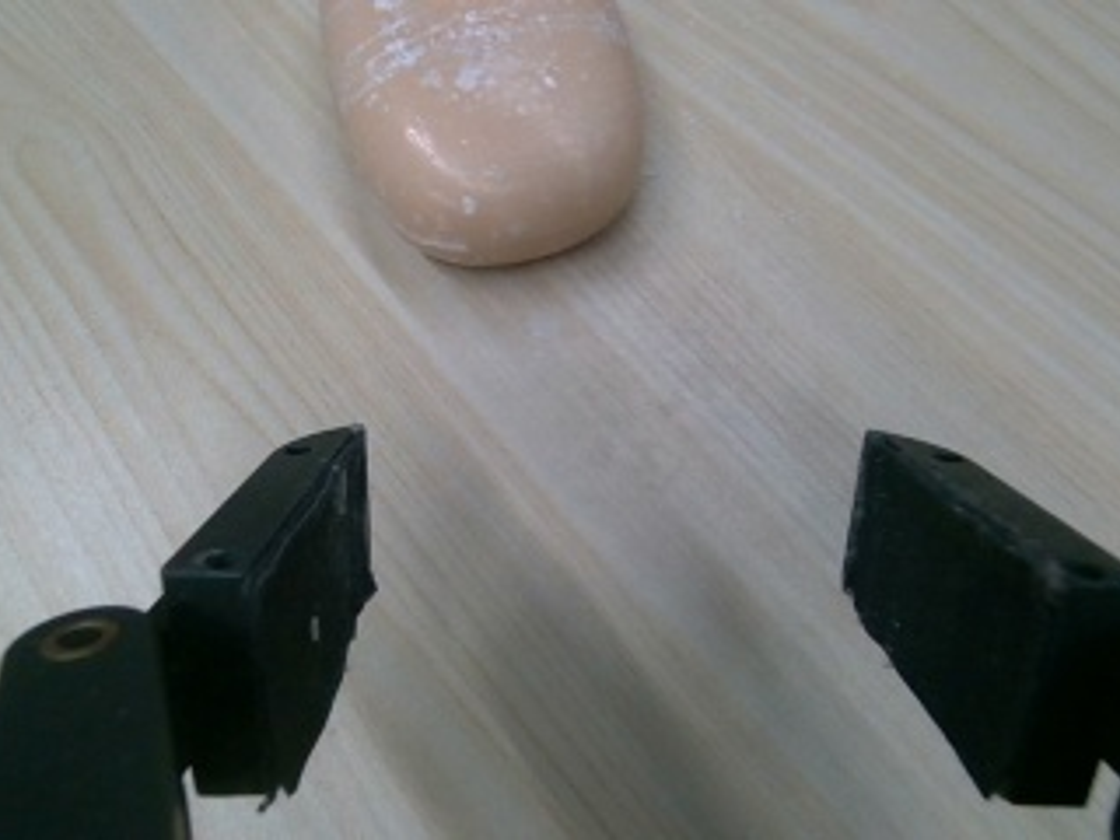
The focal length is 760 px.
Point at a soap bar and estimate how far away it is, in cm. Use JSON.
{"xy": [488, 85], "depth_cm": 13.1}
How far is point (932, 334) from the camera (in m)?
0.15
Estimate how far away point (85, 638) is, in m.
0.06
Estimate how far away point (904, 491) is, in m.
0.09
